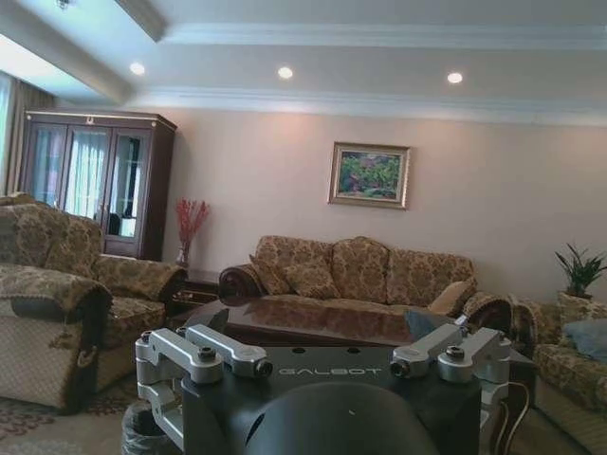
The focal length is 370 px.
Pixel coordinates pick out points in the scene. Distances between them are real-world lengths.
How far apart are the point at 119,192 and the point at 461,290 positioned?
131.55 inches

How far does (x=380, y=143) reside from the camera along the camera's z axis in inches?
148.70

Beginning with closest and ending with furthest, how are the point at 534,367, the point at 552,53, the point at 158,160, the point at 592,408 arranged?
the point at 534,367, the point at 592,408, the point at 552,53, the point at 158,160

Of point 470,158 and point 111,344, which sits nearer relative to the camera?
point 111,344

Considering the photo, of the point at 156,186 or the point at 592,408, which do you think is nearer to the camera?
the point at 592,408

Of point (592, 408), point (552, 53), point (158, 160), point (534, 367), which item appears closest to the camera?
point (534, 367)

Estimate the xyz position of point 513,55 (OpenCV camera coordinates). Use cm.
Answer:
(162.6, -132.6, 277.7)

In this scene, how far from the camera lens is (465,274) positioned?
328.3 cm

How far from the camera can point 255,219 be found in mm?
3930

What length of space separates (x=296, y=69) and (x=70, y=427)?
10.166 feet

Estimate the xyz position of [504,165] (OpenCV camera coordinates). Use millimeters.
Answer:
(2000, -634, 3588)

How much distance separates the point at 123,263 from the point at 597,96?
13.872ft

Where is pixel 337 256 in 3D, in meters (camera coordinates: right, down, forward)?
(0.363, 0.247, 3.520)

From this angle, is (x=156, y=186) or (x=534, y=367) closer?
(x=534, y=367)

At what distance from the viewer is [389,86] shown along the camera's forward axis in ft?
11.66

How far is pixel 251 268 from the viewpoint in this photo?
310.7 cm

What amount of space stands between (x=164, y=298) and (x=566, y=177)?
3722 mm

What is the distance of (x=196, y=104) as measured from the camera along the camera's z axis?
409.2cm

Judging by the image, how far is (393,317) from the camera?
2.37m

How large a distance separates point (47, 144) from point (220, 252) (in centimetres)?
217.1

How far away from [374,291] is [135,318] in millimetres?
2082

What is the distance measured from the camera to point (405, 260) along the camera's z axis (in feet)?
11.15

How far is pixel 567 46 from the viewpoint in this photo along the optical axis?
2613 mm
